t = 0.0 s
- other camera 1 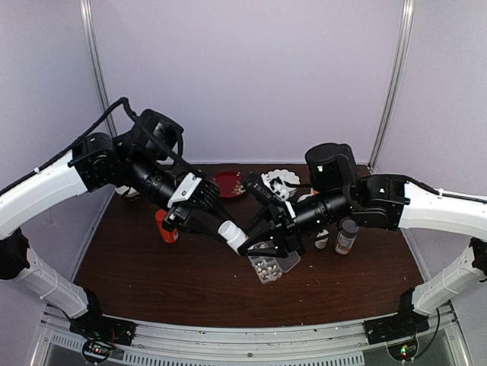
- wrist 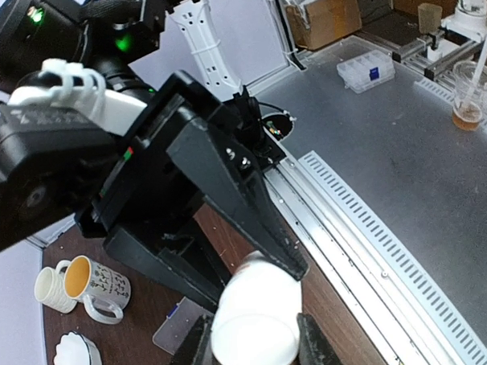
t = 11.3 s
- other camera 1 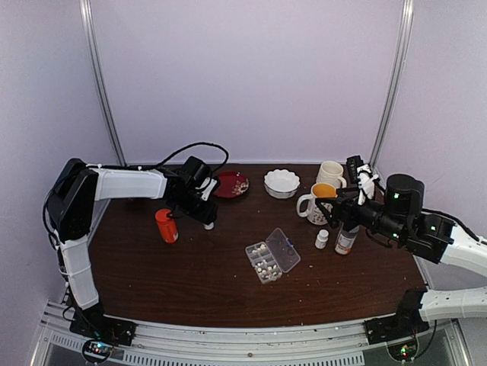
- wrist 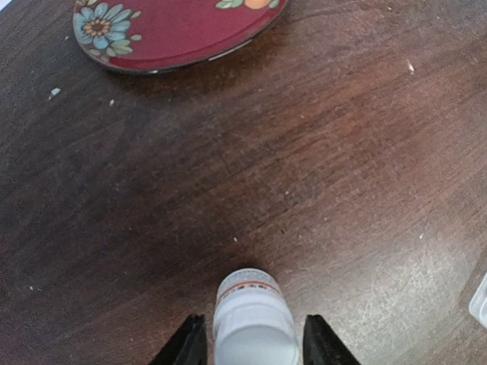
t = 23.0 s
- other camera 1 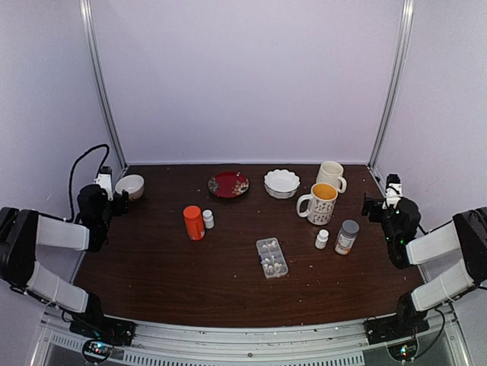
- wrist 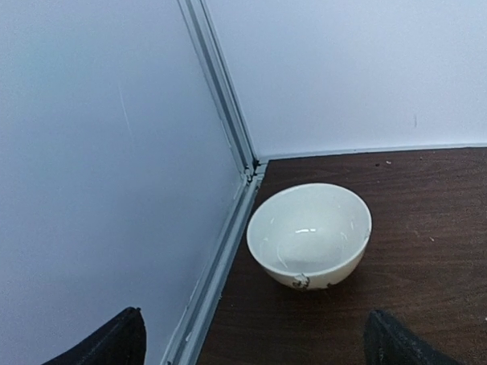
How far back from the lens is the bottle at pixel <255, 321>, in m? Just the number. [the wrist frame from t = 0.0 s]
0.07

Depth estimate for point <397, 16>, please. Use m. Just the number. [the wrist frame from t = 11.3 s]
0.15

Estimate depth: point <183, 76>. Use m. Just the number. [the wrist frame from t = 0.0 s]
0.11

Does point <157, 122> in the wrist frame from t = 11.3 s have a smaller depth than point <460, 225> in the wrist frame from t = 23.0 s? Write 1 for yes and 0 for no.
1

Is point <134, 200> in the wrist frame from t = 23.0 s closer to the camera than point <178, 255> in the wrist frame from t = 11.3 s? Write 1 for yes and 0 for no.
0

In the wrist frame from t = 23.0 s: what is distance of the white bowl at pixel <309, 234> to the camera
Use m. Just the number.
0.29

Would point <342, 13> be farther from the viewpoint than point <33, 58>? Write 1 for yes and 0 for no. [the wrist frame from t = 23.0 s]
1

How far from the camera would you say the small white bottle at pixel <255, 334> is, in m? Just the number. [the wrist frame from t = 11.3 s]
0.08

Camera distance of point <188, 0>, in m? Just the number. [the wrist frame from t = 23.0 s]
0.35

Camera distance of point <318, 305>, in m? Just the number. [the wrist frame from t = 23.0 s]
0.24

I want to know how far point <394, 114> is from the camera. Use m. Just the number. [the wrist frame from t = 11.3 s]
0.15

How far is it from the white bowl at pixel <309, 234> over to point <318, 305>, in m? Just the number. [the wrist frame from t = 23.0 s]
0.08

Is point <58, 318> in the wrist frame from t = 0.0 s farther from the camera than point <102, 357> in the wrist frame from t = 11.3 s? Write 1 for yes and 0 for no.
1

